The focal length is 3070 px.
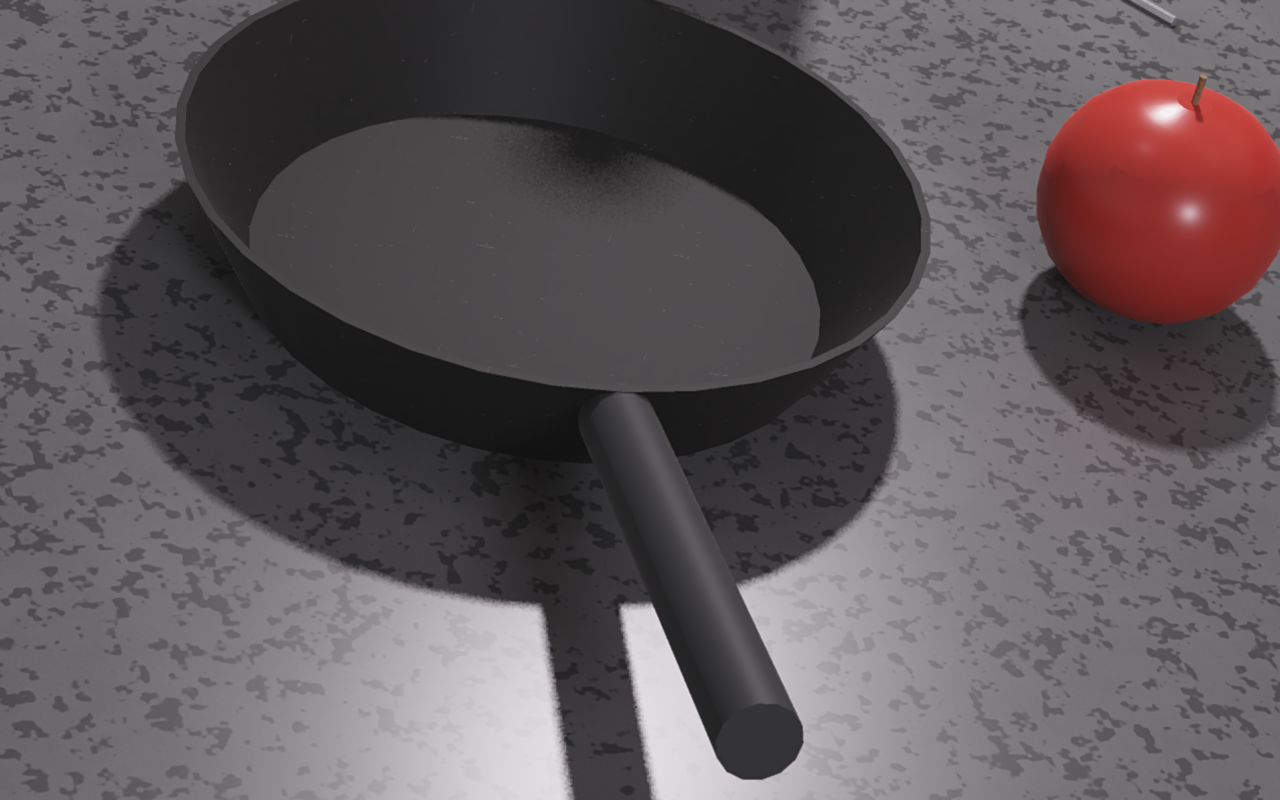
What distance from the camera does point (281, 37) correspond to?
3.317 ft

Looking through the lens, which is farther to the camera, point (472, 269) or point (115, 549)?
point (472, 269)

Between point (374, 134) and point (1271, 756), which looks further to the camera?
point (374, 134)

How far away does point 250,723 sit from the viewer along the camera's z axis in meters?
0.801

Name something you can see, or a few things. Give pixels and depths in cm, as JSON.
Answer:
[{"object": "pan", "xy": [564, 255], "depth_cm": 99.8}]

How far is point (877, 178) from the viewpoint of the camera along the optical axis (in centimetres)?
100.9

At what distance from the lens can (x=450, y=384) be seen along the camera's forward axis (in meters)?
0.881

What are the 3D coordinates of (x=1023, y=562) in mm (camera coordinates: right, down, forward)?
(114, 49, 917)

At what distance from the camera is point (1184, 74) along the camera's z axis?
1.186 meters

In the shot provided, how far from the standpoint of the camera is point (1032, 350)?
1.011m

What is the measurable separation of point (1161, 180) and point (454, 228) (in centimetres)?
22.9

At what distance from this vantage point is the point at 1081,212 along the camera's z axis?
39.36 inches

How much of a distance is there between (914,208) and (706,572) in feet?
0.782

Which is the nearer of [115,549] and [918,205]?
[115,549]

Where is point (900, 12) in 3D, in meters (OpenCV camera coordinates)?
(0.101, -0.149, 1.185)

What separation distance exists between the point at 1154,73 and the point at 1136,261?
0.683ft

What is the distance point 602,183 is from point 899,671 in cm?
24.4

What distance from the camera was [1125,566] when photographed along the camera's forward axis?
3.033ft
